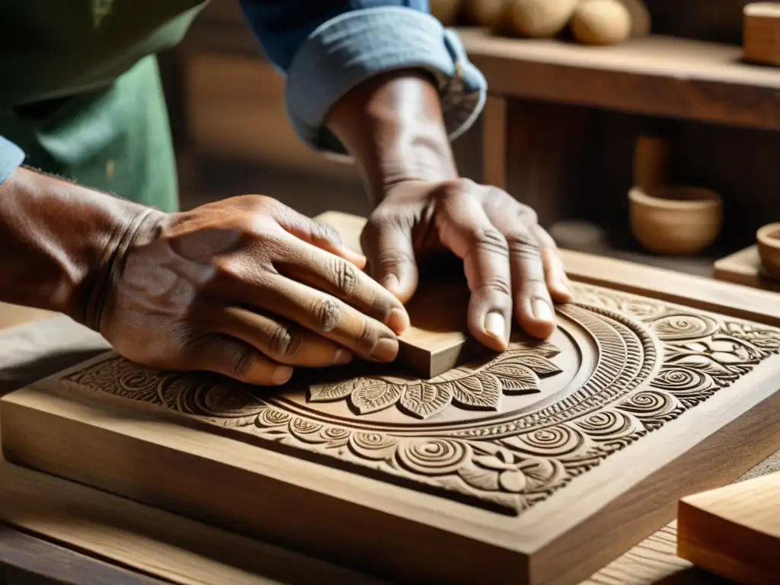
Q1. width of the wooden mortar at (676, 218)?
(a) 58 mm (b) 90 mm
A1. b

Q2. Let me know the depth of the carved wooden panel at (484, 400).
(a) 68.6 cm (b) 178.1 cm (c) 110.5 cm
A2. c

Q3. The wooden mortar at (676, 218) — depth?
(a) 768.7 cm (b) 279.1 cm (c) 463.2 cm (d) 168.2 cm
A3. d

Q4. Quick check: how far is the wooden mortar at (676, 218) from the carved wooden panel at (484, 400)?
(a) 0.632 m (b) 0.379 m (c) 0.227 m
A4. a

